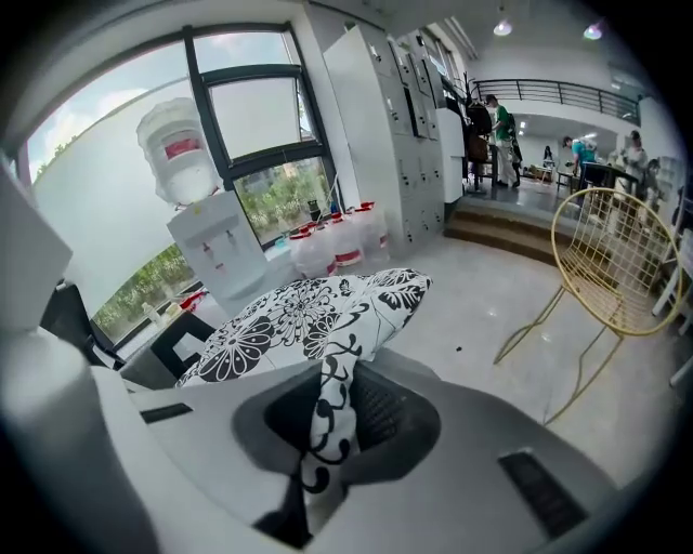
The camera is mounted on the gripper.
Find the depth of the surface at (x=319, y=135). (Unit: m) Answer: 1.173
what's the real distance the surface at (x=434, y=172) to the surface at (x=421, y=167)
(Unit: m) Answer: 0.257
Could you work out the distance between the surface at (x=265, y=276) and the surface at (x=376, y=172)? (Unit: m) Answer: 1.044
